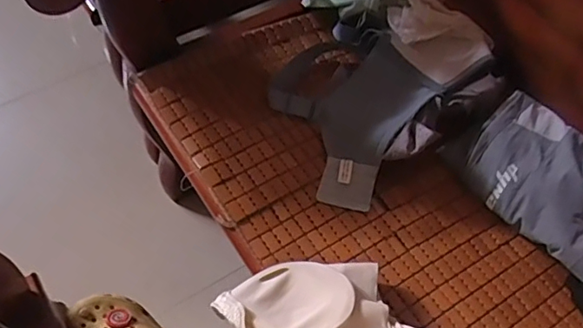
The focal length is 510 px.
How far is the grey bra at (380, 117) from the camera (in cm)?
71.5
